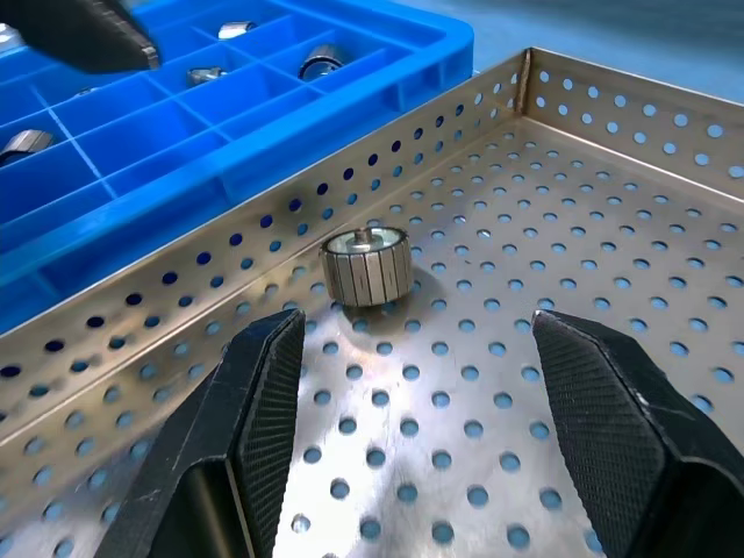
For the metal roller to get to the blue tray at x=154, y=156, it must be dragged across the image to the left.
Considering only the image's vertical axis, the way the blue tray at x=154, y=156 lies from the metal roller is up.
